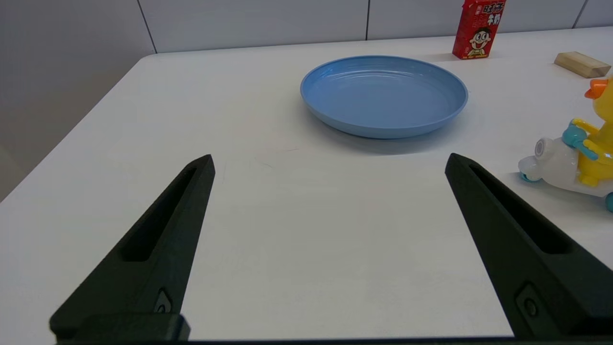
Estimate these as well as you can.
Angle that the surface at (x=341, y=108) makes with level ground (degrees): 1
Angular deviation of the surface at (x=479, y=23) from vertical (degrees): 0
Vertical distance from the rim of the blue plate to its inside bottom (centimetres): 2.1
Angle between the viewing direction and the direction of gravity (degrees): 50
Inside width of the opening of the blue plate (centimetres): 18.9
